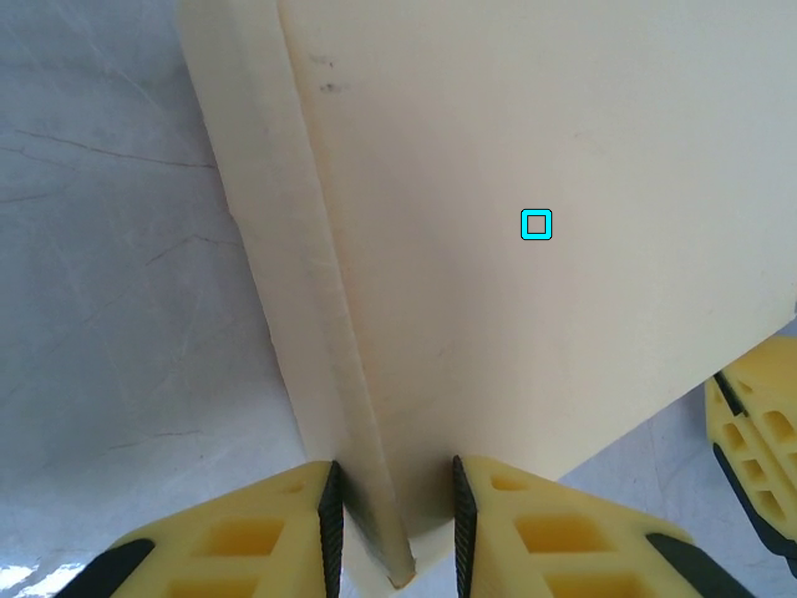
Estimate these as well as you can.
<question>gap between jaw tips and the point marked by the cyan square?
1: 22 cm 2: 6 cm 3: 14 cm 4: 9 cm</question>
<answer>2</answer>
